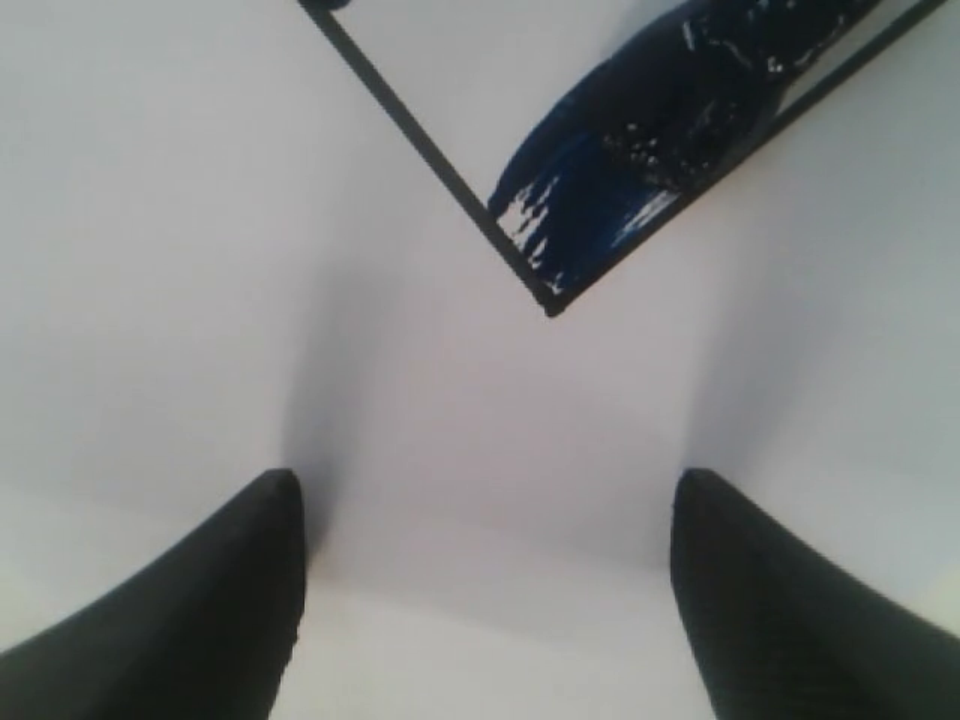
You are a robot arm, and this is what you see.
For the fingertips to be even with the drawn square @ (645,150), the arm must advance 1.8 centimeters.
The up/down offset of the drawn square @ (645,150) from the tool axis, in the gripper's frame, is 5.7 centimeters up.
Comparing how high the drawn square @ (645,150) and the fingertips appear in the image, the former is higher.
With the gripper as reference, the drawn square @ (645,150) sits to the right.
